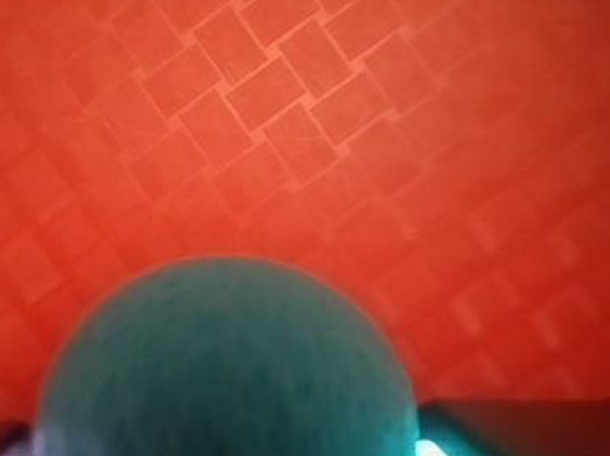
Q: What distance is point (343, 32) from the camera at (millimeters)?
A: 97 millimeters
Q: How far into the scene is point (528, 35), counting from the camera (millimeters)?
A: 103 millimeters
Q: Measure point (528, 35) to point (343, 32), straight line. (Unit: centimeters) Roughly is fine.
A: 3 centimeters
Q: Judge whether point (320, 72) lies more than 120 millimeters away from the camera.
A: No
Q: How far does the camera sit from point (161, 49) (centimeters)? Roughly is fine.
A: 9 centimeters
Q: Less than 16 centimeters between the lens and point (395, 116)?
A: Yes
